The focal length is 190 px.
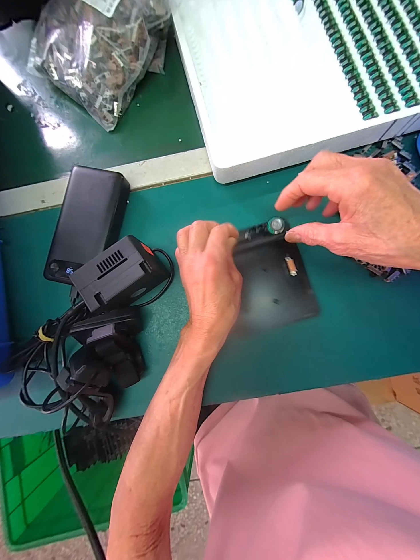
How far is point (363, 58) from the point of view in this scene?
0.789ft

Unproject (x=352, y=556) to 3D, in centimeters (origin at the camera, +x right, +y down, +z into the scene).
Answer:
(9.9, 19.1, 13.2)

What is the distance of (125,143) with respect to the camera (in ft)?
0.938

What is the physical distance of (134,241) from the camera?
194 millimetres

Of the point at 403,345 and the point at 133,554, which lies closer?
the point at 133,554

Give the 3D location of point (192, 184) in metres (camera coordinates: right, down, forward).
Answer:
(-0.025, -0.133, 0.267)

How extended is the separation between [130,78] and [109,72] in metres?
0.026

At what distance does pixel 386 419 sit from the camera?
90.9 cm

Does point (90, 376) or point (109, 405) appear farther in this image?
point (109, 405)

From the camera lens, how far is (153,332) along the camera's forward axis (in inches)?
9.80

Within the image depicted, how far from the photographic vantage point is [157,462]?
0.192 m

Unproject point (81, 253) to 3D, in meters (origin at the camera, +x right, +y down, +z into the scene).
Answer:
(-0.164, -0.034, 0.242)

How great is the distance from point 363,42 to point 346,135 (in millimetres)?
140

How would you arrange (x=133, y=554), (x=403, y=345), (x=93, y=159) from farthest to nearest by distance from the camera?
(x=93, y=159), (x=403, y=345), (x=133, y=554)

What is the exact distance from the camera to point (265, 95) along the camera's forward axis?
10.38 inches

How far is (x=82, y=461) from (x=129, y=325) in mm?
1110

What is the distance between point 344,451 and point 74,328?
35.3 centimetres

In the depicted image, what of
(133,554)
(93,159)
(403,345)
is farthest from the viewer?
(93,159)

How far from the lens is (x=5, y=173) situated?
0.305 meters

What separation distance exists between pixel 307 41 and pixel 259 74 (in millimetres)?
70

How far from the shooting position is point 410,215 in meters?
0.127

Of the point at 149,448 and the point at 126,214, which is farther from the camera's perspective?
the point at 126,214

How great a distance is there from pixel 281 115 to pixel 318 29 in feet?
0.399
